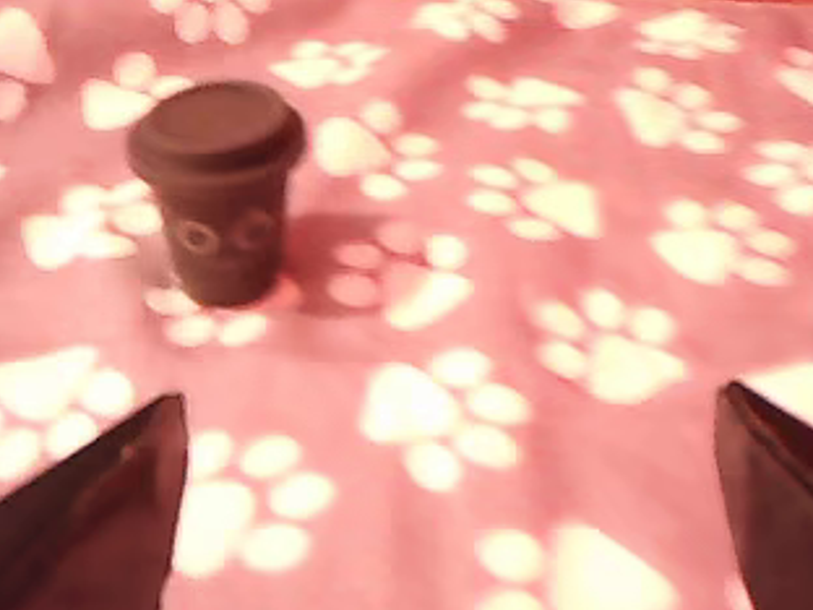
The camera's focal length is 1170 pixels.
Longest visible extent of the coffee capsule at (217, 191)?
(1) 2.3 cm
(2) 4.5 cm
2
How much distance separates the camera from the coffee capsule at (217, 191)?
(1) 22.7 cm
(2) 57.2 cm
(3) 36.0 cm
1
How wide is the coffee capsule at (217, 191), for grasping purposes?
(1) 4.6 cm
(2) 11.8 cm
(3) 2.9 cm
(4) 7.4 cm
3
What's the camera's distance to the paw-print cloth at (652, 311)?
(1) 101.2 cm
(2) 50.5 cm
(3) 25.2 cm
3
